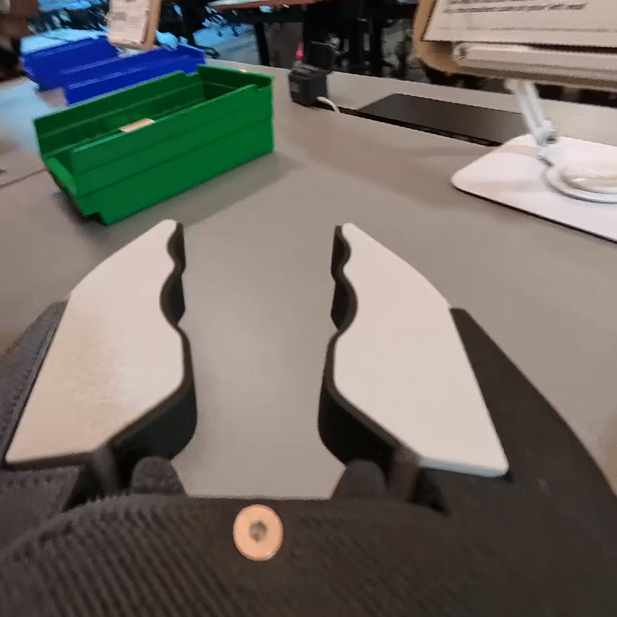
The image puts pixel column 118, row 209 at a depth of 46cm.
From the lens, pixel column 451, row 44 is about 36cm away.
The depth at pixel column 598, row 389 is 27cm.
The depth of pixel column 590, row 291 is 33cm.
